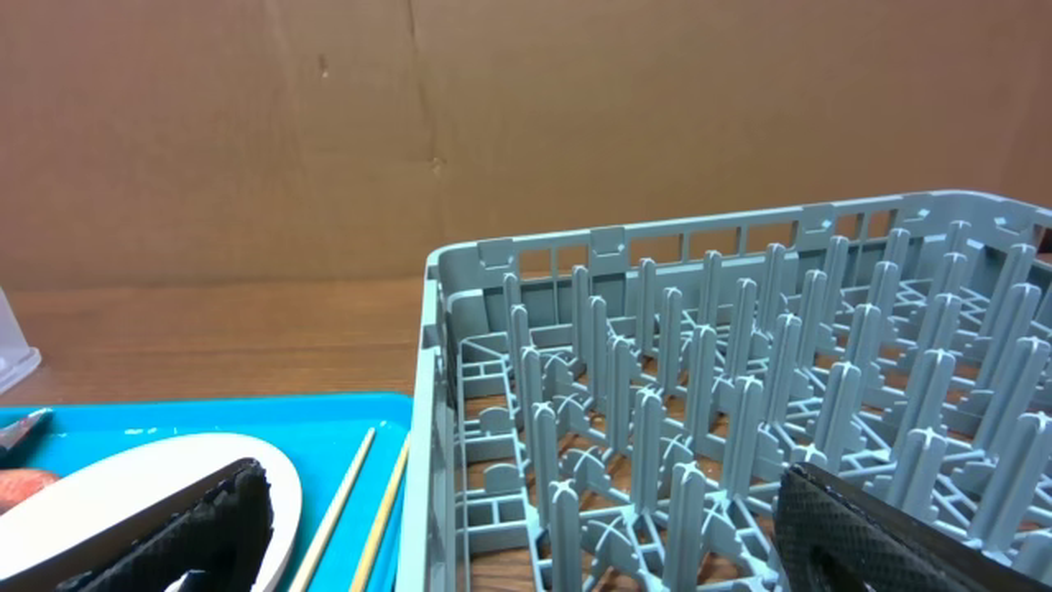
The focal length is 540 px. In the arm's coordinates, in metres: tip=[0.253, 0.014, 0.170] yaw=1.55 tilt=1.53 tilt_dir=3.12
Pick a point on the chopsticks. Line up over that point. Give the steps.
Chopsticks: at (337, 504)
Where the gripper would land: below the image
Offset right in the image ≈ -0.125 m
Offset up in the image ≈ 0.161 m
Image right, in the arm's axes = (cos(yaw), sin(yaw)) = (cos(1.55), sin(1.55)) = (0.021, 1.000)
Image up, in the arm's axes = (-sin(yaw), cos(yaw)) = (-1.000, 0.021)
Move = offset right * image right + offset up * image up = -0.125 * (0.021, 1.000) + 0.161 * (-1.000, 0.021) = (-0.164, -0.122) m
Target = tip + move = (0.253, 0.014) + (-0.164, -0.122) = (0.089, -0.108) m
Length of the move = sqrt((-0.164)^2 + (-0.122)^2) = 0.204 m
Lined up before the move (within 0.02 m)? 0.204 >= 0.02, so no
